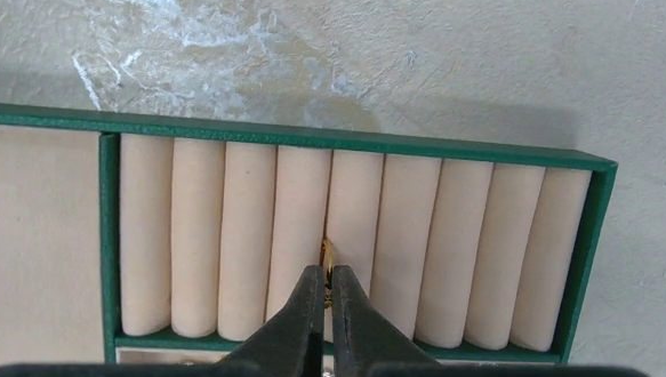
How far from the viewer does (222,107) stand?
15.8 cm

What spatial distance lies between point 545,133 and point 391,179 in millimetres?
60

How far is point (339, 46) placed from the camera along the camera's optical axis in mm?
157

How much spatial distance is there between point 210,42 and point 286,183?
1.95 inches

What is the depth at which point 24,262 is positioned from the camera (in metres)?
0.160

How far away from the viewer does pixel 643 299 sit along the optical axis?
7.25 inches

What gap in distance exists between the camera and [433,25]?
15.8cm

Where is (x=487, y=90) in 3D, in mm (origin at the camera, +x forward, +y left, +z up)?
(163, -50, 31)

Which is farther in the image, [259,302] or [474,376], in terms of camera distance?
[259,302]

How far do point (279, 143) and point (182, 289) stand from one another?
0.181 feet

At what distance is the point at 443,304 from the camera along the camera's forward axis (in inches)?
6.20

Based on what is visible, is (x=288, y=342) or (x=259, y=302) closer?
(x=288, y=342)

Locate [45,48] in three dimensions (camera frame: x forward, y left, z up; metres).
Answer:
(0.151, 0.087, 0.042)

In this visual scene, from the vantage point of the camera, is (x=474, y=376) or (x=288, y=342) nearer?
(x=474, y=376)

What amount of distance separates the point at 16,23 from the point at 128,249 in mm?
75

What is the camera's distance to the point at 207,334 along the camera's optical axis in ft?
0.508

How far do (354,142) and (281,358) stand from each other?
0.077m

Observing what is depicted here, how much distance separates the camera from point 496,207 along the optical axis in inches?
5.99

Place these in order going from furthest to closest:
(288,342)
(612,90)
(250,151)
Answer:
(612,90) → (250,151) → (288,342)

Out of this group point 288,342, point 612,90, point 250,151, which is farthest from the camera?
point 612,90

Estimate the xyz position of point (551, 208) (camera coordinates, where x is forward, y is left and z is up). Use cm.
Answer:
(15.2, -6.7, -0.6)

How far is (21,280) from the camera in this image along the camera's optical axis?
0.161 m
